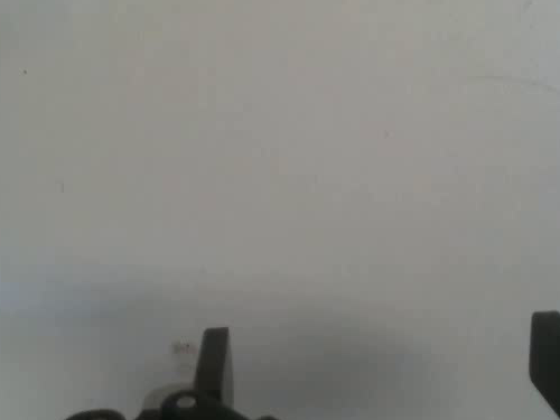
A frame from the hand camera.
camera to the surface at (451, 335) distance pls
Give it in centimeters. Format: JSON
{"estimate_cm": 31.8}
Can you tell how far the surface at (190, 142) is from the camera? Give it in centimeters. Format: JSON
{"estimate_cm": 33.4}
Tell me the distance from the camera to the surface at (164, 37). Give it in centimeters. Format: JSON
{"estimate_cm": 33.2}
